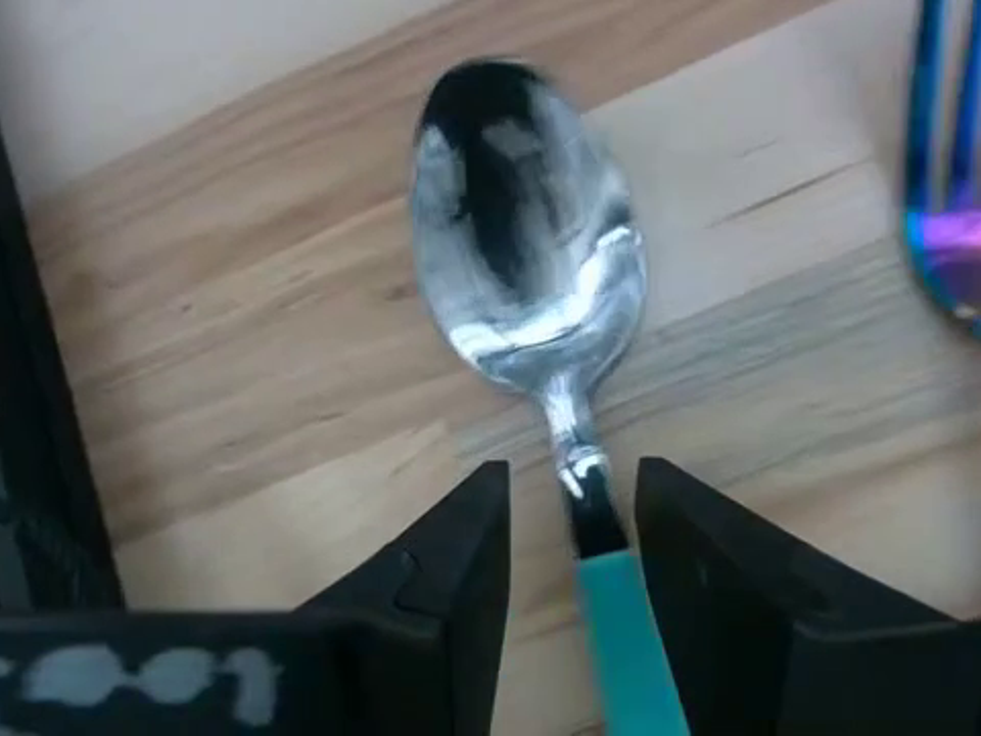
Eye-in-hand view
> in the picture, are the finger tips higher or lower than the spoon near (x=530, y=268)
lower
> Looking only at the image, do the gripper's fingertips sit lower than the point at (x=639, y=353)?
yes
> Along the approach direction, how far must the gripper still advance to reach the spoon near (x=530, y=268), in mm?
7 millimeters
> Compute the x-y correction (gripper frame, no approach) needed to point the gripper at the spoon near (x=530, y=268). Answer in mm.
left 8 millimeters, then up 35 millimeters
